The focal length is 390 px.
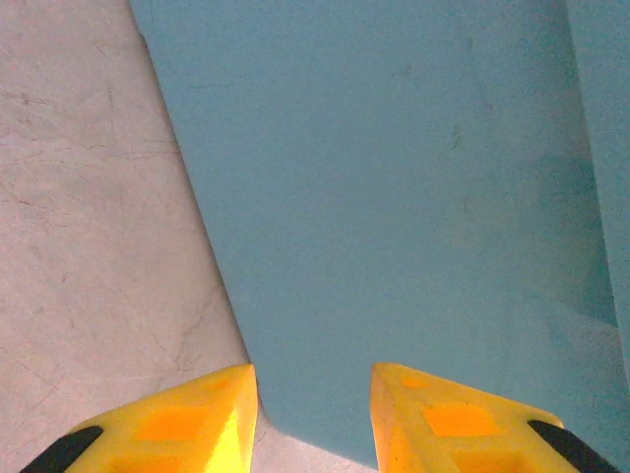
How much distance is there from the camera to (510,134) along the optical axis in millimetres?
93

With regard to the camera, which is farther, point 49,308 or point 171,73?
point 171,73

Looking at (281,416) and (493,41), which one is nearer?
(493,41)

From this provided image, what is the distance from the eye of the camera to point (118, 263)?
171 mm

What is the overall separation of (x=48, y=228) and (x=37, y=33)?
0.081m

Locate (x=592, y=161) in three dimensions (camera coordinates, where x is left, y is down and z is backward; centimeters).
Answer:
(-6.2, -1.7, -8.4)

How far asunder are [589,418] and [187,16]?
7.88 inches

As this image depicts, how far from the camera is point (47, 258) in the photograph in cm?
15.0

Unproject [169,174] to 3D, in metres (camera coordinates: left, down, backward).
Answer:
(0.071, -0.032, -0.196)

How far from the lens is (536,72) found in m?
0.087

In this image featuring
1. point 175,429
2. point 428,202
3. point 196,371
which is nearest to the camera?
point 175,429

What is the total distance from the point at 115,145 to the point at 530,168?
0.167 m

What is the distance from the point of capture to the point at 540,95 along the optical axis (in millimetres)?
88

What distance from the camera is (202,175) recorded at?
0.187 m

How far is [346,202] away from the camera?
0.130 metres

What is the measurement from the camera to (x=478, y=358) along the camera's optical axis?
0.382ft

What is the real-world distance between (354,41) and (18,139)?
132mm
